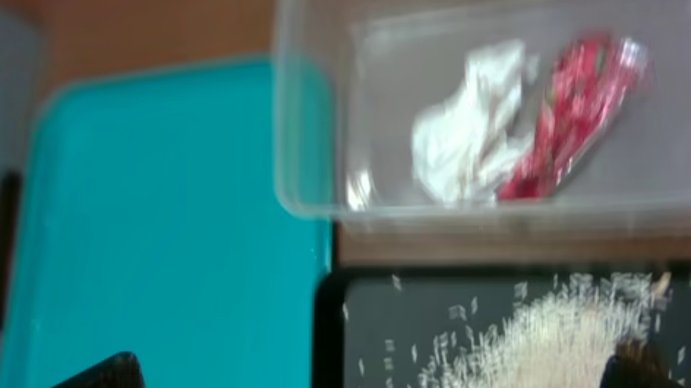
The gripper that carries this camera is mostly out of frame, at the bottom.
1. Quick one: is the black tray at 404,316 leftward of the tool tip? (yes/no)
no
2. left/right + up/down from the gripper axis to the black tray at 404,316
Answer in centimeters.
2 centimeters right; 14 centimeters down
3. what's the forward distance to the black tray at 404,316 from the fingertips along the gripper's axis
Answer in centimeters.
roughly 21 centimeters
